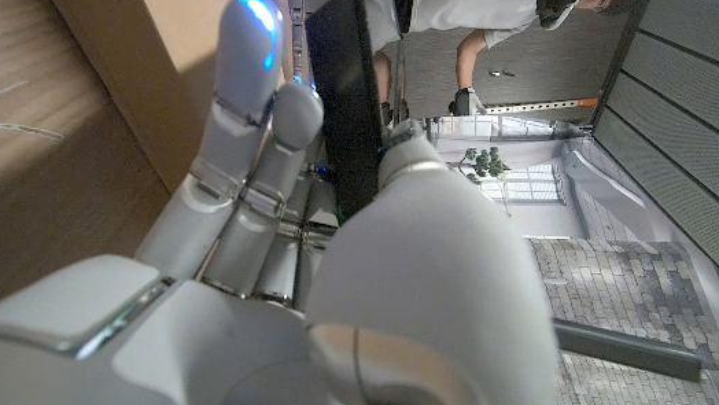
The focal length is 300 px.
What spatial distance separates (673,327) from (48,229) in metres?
0.848

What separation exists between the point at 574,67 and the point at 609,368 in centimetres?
197.0

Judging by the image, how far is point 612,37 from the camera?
1893mm

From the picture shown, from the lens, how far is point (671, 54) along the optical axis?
5.385ft

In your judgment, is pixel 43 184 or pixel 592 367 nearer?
pixel 43 184

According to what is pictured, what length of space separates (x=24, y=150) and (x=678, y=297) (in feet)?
3.009

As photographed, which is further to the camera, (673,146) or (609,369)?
(673,146)

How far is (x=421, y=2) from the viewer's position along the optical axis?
1.238 metres

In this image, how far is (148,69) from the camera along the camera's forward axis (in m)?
0.193

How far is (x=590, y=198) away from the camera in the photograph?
856 mm

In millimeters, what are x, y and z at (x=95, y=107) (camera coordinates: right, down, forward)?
(-181, -60, 194)

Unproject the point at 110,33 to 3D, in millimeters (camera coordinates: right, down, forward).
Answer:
(-155, -97, 180)

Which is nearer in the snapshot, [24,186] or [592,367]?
[24,186]

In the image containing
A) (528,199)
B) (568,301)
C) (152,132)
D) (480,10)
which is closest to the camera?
(152,132)

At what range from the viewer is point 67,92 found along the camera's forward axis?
177 mm

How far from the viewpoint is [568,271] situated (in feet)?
2.214

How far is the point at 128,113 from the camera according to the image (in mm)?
213

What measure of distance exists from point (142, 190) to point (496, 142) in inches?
42.35

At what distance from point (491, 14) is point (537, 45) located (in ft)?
2.990

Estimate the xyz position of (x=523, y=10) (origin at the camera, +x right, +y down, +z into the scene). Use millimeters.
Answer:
(581, -636, 1221)

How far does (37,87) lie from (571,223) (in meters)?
0.937

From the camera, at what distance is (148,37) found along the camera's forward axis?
180mm

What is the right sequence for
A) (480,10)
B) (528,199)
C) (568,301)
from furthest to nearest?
1. (480,10)
2. (528,199)
3. (568,301)
